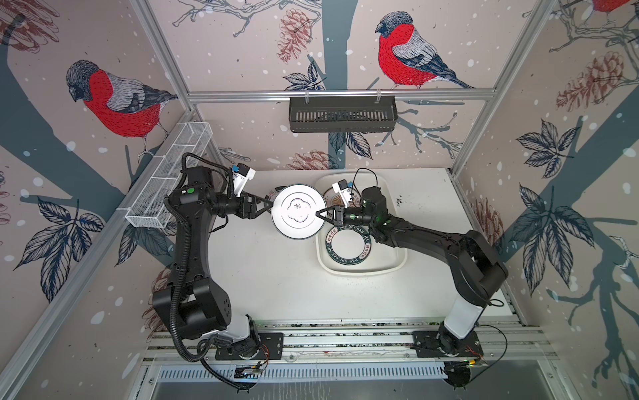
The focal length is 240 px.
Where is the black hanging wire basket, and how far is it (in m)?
(306, 116), 0.955 m
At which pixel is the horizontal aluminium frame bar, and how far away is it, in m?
(195, 96), 0.941 m
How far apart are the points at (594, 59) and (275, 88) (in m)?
0.934
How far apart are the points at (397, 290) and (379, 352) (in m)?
0.206
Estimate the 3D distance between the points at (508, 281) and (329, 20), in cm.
113.4
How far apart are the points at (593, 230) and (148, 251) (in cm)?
124.7
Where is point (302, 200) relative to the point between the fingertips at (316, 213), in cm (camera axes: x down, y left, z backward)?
-4.4, 4.6, 0.2
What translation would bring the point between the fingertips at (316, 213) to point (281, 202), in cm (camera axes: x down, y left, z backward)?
-3.7, 11.2, 1.9
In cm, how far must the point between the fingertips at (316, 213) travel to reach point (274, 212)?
13.6
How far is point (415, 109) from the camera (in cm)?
102.7
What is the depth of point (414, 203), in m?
1.109
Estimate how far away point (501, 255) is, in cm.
94.6
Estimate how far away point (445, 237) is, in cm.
54.3
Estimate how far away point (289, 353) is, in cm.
73.8
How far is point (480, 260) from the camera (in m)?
0.525
